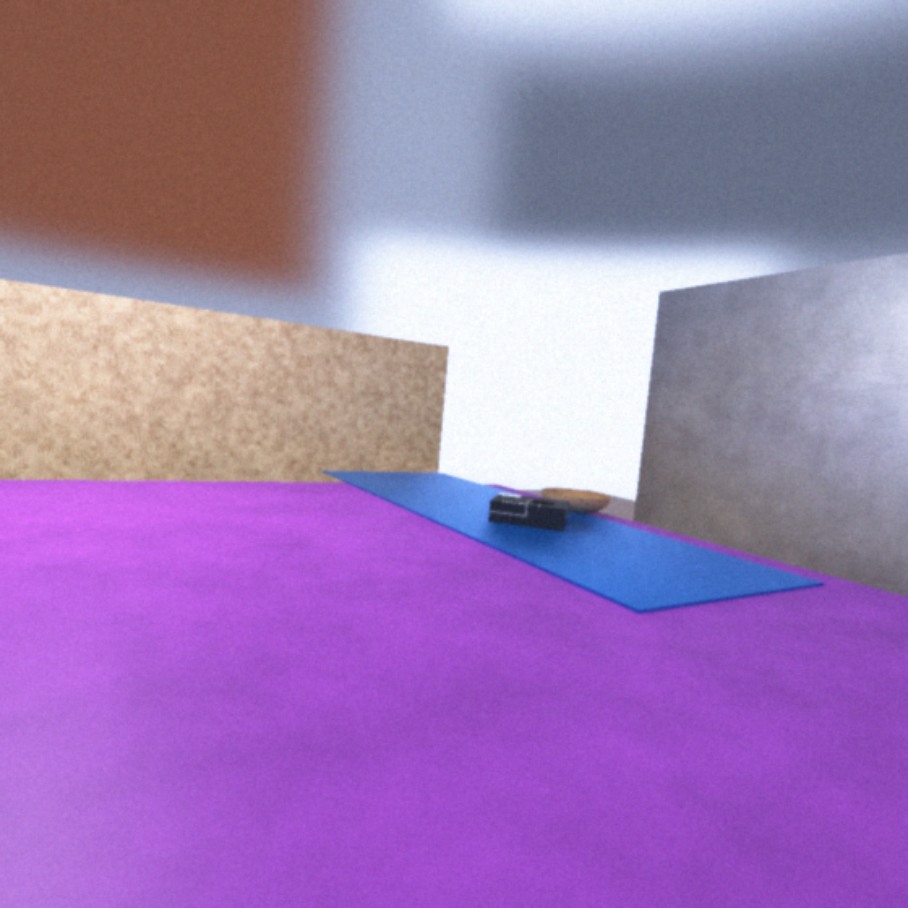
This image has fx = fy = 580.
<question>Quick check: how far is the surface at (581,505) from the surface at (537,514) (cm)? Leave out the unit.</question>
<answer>11.9</answer>
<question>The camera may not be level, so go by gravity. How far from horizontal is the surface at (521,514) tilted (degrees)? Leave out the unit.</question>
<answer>90</answer>
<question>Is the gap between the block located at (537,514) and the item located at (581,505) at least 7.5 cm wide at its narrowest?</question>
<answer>no</answer>
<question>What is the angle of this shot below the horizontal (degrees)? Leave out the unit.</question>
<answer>5</answer>
